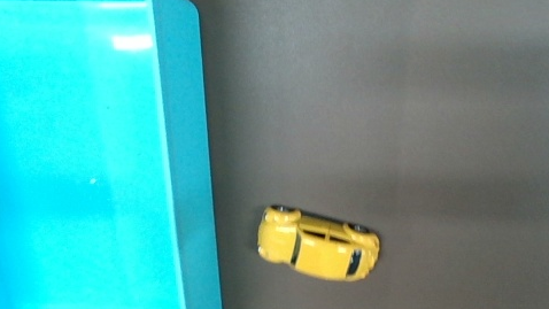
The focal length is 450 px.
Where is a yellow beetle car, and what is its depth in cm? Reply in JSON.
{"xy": [321, 246], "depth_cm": 37.4}
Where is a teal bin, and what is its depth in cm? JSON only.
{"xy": [89, 256], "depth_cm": 43.6}
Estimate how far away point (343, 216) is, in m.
0.40
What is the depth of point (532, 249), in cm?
39.6
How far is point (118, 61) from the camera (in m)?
0.36
